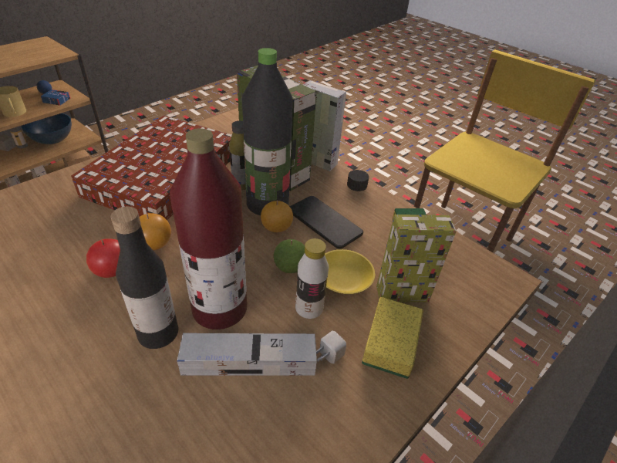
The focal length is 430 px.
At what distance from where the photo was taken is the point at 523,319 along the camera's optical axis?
1863mm

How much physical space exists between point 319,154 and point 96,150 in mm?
2124

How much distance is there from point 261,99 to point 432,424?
4.203 ft

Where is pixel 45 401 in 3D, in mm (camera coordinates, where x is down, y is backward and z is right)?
(223, -569, -344)

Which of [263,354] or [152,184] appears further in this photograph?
[152,184]

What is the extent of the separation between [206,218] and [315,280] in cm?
19.5

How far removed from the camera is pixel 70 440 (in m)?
0.54

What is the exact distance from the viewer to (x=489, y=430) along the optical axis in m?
1.50

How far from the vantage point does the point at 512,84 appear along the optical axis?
1880 millimetres

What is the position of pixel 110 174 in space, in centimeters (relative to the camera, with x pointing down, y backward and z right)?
(-11.2, -85.8, -39.1)

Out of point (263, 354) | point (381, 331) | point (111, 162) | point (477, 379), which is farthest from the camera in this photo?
point (477, 379)

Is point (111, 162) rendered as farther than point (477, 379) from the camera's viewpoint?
No

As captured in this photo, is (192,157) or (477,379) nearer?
(192,157)

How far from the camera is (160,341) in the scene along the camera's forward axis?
0.63 metres

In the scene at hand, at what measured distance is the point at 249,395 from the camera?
0.59m

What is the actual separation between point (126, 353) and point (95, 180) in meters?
0.38

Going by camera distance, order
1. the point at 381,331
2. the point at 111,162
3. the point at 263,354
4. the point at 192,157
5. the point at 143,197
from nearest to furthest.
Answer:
the point at 192,157, the point at 263,354, the point at 381,331, the point at 143,197, the point at 111,162

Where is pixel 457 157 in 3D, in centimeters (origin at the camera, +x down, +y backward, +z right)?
(-33.3, -194.5, 66.9)

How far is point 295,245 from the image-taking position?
29.12 inches

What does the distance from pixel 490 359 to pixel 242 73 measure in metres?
1.44

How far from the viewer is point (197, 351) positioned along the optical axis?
594 mm

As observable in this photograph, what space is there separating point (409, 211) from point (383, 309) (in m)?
0.27

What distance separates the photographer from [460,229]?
90.04 inches
